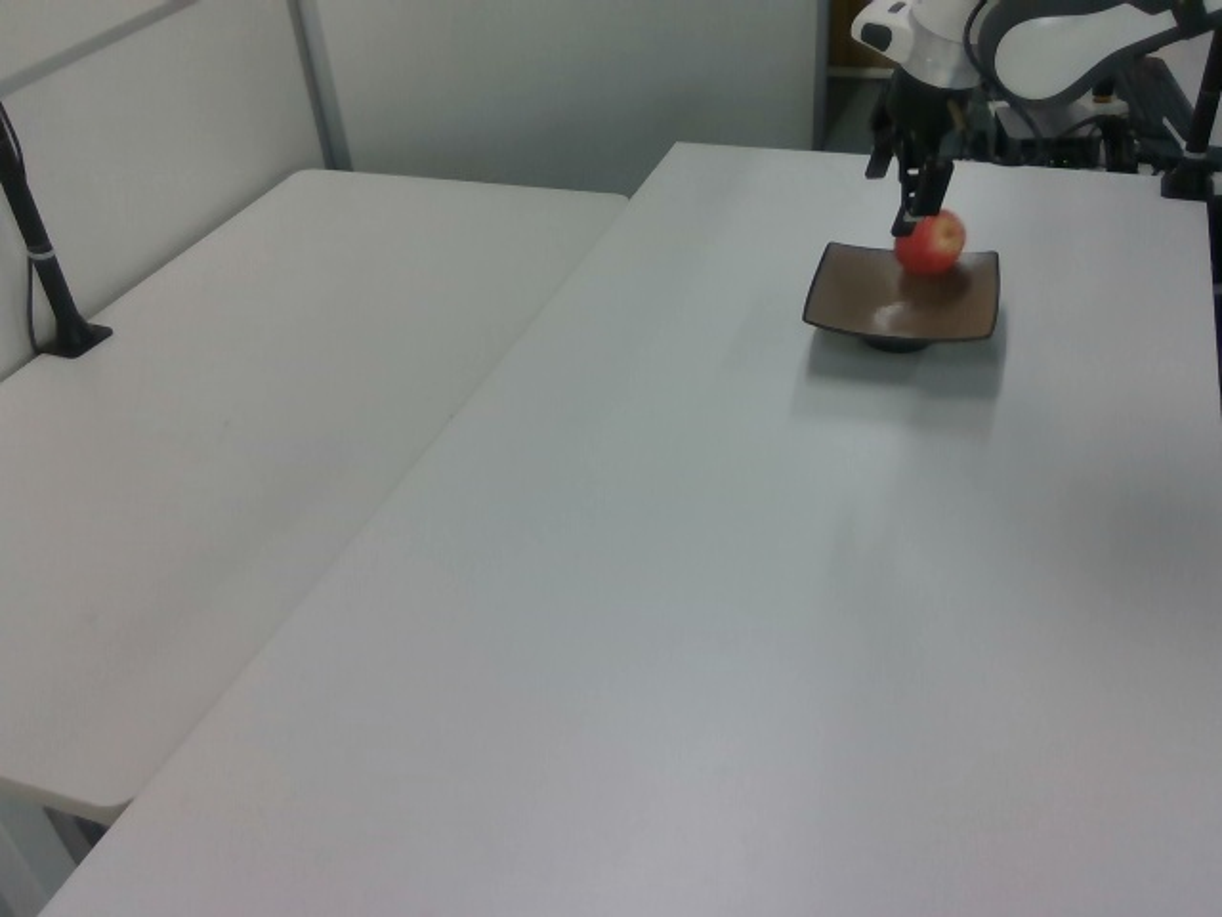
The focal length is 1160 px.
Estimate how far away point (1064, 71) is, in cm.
92.2
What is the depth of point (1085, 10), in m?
0.895
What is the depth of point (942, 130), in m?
1.121
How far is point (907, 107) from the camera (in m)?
1.109
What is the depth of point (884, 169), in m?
1.255
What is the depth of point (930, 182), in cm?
112.7
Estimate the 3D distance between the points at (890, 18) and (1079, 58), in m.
0.222
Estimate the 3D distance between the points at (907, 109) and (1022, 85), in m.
0.179
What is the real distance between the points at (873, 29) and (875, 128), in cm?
16.0
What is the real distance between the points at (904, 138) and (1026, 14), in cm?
25.1
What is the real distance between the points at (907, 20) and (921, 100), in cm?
7.4
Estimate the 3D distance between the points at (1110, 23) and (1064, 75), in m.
0.049
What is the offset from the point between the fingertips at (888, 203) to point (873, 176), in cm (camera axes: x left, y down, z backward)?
1.1, -3.4, -2.4
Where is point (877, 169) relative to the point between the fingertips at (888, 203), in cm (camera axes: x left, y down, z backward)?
0.8, -4.0, -1.6
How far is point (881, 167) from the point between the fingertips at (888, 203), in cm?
4.5
